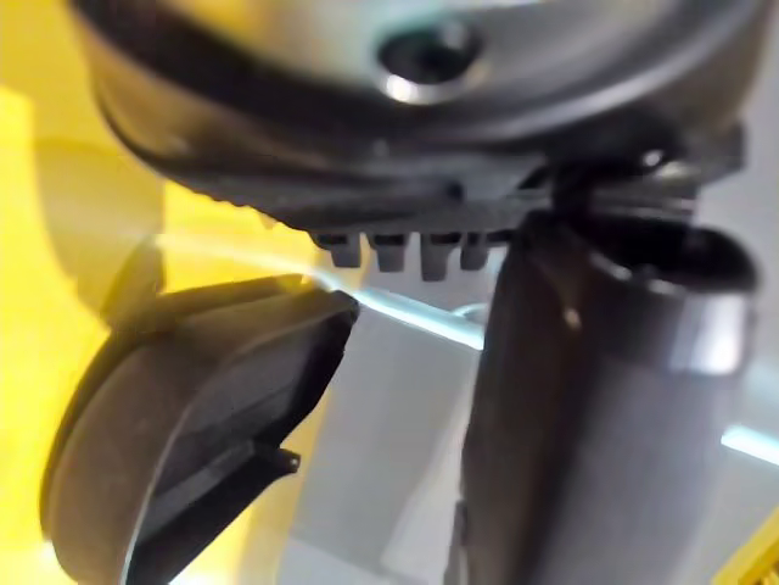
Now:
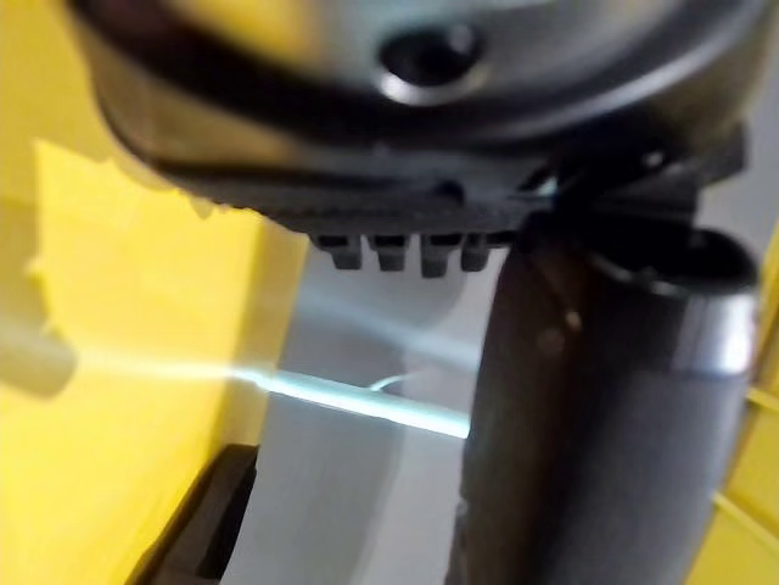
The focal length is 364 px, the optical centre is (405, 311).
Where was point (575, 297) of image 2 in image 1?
on the gripper
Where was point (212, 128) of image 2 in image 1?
moved
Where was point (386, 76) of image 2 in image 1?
moved
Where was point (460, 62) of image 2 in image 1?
on the gripper
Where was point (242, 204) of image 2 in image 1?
on the gripper
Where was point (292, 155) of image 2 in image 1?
on the gripper
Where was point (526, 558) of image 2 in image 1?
on the gripper
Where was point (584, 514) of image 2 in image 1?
on the gripper
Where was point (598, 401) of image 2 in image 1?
on the gripper
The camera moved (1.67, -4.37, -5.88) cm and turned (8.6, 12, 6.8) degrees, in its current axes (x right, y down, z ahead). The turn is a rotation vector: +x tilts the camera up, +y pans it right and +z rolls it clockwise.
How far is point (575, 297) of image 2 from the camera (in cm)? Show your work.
Same point in image 1: it moves with the camera, so can't triangulate
Depth ≈ 4.8 cm
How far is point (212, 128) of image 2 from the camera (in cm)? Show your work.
Same point in image 1: it moved, so can't triangulate
Depth ≈ 4.8 cm
